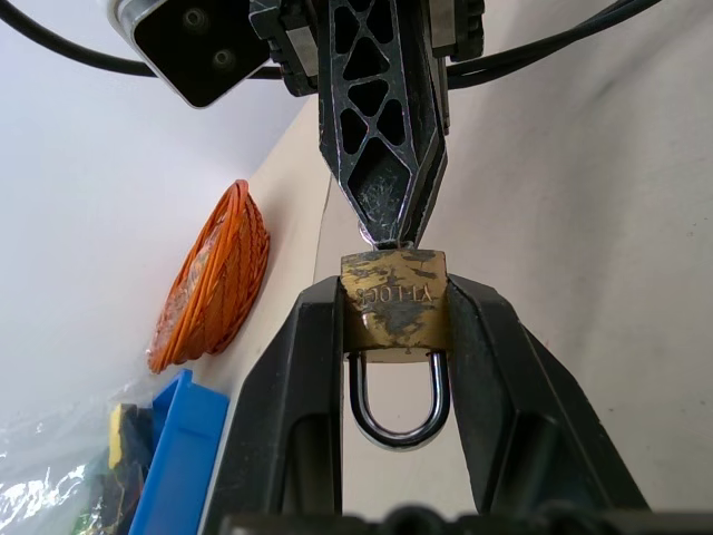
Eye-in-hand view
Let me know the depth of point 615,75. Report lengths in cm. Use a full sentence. The z-distance from the camera to point 615,75 is 20 cm.
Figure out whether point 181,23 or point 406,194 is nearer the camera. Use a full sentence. For point 406,194 versus point 181,23, closer to the camera is point 406,194.
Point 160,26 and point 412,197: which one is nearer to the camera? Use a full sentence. Of point 160,26 and point 412,197, the shallower in depth is point 412,197.
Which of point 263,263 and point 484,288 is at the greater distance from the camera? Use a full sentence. Between point 263,263 and point 484,288, the object deeper in the scene is point 263,263.
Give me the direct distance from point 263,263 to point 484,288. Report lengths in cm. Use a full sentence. The vector from point 263,263 to point 484,288 has a length of 46 cm.
